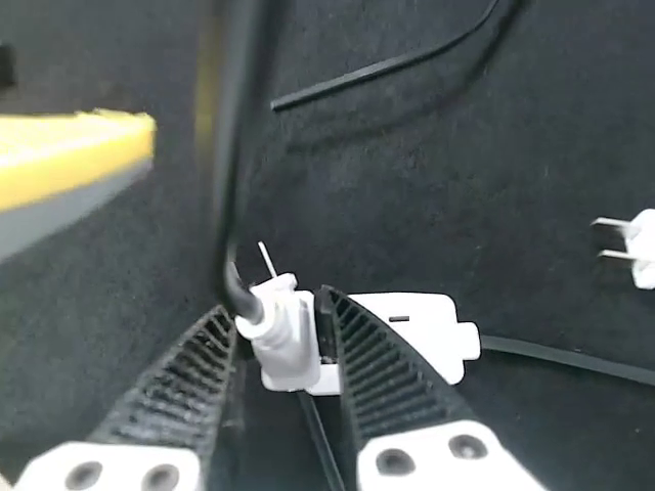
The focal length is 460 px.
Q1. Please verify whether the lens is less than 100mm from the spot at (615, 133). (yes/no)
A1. No

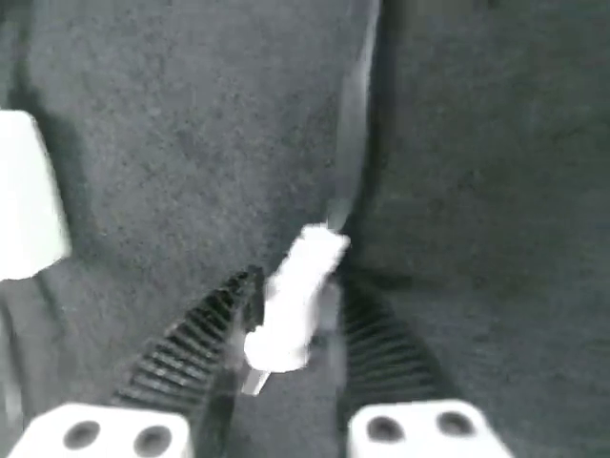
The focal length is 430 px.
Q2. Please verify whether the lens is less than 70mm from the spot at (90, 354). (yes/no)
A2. No

